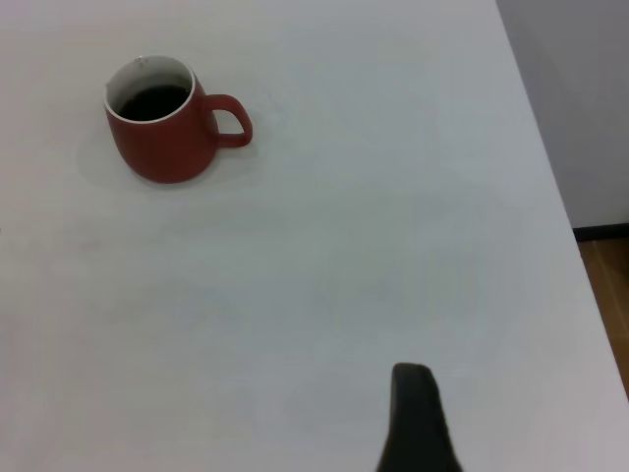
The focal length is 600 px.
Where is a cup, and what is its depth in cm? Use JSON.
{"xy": [162, 143], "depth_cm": 52.7}
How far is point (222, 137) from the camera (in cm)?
58.9
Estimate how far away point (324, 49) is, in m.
0.657
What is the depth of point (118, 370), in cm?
48.5
